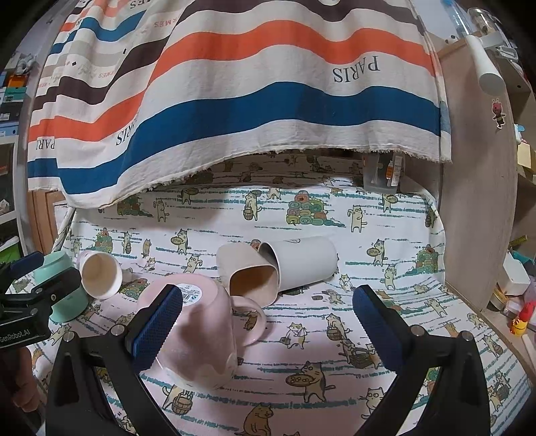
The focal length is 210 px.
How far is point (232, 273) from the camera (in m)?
0.248
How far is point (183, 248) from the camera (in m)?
0.399
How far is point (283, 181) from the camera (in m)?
0.432
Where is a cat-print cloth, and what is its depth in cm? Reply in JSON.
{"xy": [315, 376], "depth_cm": 16.0}
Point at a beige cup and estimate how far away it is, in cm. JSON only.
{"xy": [257, 286], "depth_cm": 30.9}
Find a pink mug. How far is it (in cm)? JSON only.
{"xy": [198, 358], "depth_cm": 12.9}
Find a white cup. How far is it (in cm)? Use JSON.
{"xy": [304, 261], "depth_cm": 29.4}
